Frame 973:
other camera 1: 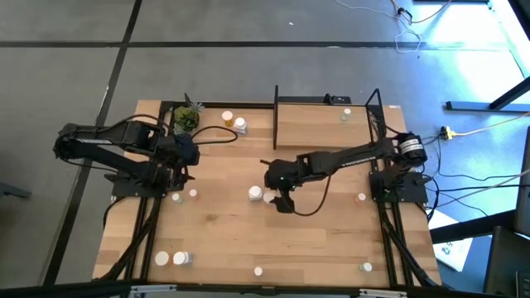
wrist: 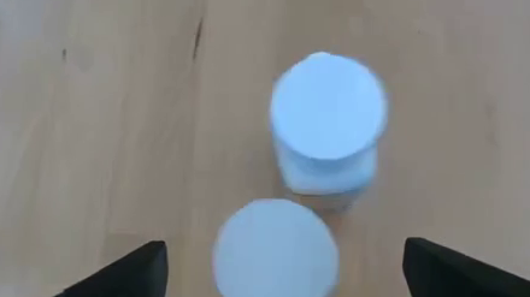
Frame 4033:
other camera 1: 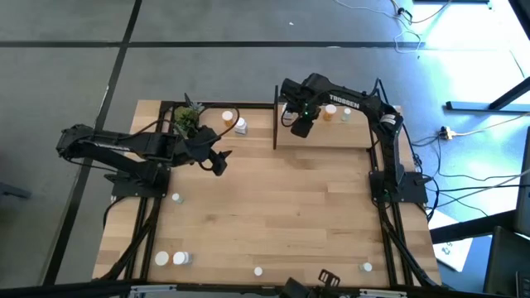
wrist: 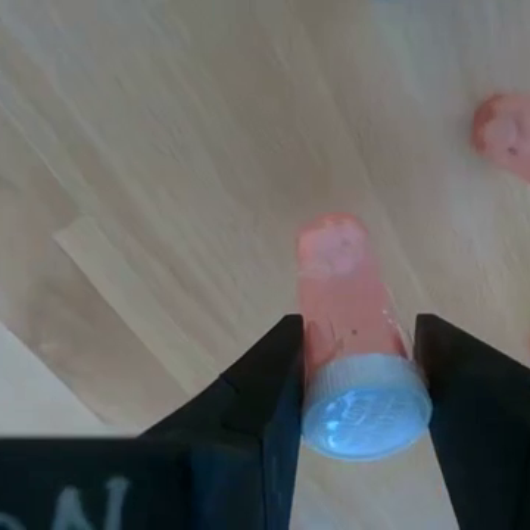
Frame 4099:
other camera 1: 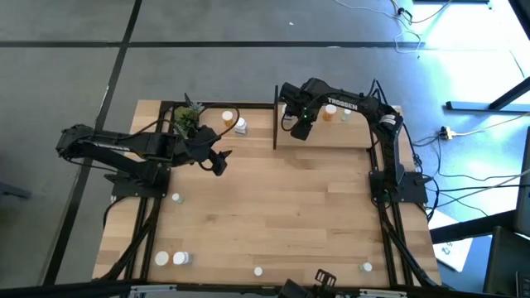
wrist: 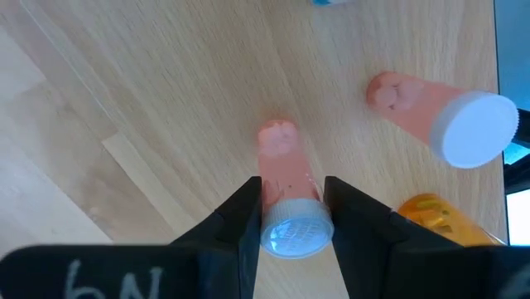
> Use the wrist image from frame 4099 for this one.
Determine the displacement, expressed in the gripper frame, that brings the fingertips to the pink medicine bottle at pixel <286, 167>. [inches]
left by 0.1; up by 0.4; forward by 0.1
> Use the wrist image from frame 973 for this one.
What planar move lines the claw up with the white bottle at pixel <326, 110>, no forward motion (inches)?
right by 0.6; up by 1.4
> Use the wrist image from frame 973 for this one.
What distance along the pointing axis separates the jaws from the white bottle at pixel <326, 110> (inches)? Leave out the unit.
1.5
